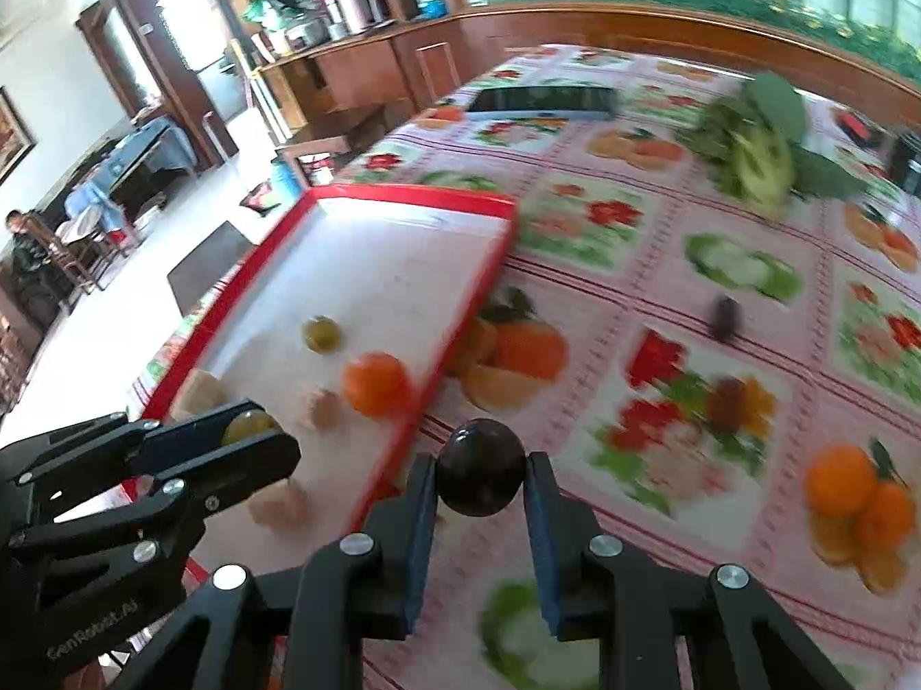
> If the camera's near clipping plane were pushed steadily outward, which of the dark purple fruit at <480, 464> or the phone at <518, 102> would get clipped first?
the dark purple fruit
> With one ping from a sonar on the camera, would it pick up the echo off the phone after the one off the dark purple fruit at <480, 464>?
yes
